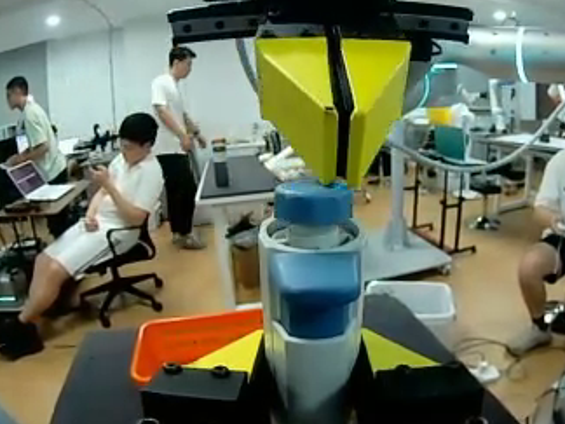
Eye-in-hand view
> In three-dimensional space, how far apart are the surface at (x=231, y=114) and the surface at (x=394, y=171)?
I get 318.6cm.
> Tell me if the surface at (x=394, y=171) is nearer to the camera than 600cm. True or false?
True
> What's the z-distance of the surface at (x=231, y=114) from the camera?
Roughly 510.2cm from the viewpoint.
